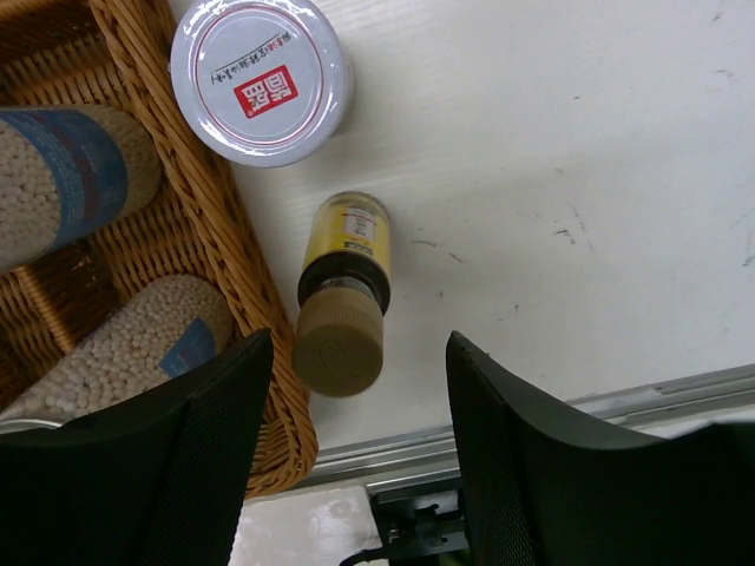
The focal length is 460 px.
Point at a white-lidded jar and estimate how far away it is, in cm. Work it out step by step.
Position in the image: (261, 71)
Edges: (172, 83), (350, 83)
Apparent size = 350 - 172 = 178 px
Actual size ~ 6.2 cm
Distance = focal length * actual size / apparent size = 460 * 6.2 / 178 = 16.0 cm
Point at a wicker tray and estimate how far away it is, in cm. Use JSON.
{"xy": [69, 52], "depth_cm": 23.4}
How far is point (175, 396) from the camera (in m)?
0.091
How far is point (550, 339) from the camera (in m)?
0.312
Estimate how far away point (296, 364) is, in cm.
14.0
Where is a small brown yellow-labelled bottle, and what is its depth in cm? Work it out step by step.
Position in the image: (345, 283)
Edges: (299, 291), (390, 297)
Apparent size = sqrt((390 - 299)**2 + (297 - 291)**2) = 91 px
Actual size ~ 3.5 cm
Distance = focal length * actual size / apparent size = 460 * 3.5 / 91 = 17.7 cm
